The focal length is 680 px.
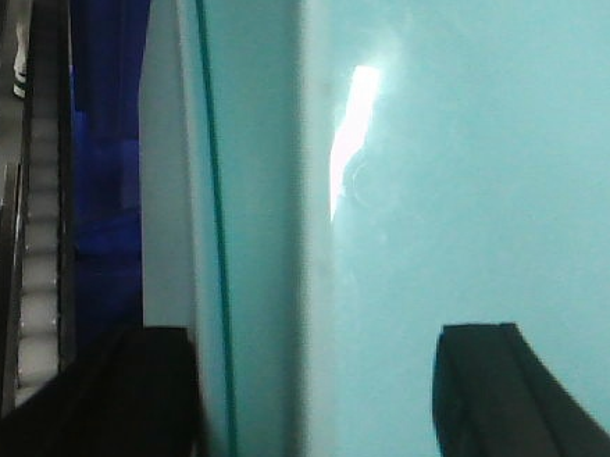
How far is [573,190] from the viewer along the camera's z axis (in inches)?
9.06

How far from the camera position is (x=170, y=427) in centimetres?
9.0

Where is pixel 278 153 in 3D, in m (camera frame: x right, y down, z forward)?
(-0.004, -0.010, 0.090)

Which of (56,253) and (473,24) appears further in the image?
(56,253)

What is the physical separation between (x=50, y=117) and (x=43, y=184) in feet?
0.225

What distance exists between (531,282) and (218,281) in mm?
146

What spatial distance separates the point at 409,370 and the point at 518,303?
0.041m

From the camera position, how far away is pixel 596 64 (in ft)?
0.770

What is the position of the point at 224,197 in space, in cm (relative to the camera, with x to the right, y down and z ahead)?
(-1.3, -0.5, 11.0)

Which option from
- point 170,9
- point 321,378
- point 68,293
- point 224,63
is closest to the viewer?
point 321,378

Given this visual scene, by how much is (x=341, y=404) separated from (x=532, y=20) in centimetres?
14.1

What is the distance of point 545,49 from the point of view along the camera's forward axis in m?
0.228

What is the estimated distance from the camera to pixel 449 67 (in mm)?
216

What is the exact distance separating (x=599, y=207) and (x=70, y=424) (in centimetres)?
20.1

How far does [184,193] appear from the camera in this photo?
133mm

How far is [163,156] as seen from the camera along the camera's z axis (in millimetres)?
185

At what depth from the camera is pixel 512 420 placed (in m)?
0.082

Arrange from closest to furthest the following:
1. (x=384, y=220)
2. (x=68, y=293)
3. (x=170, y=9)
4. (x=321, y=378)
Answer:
(x=321, y=378) < (x=170, y=9) < (x=384, y=220) < (x=68, y=293)

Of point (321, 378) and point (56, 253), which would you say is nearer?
point (321, 378)

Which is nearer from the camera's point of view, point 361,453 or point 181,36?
point 181,36

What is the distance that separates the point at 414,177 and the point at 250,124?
0.118 metres

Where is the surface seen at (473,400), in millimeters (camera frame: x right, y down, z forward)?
(20, 21, 86)

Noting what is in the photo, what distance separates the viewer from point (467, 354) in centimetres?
9.4
